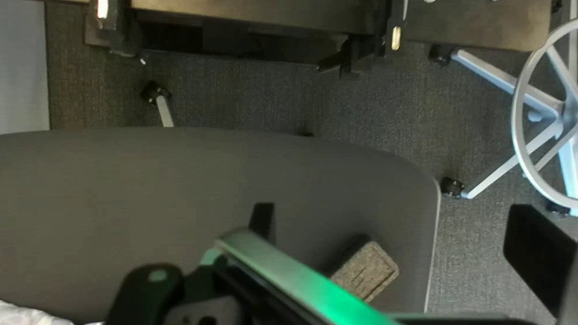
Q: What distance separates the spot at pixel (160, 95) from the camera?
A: 1093mm
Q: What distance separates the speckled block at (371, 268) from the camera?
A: 428mm
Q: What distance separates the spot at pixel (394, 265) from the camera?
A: 430mm
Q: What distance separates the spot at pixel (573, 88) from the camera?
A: 1081mm
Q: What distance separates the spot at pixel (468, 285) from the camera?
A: 1408mm
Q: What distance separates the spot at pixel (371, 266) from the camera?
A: 428mm
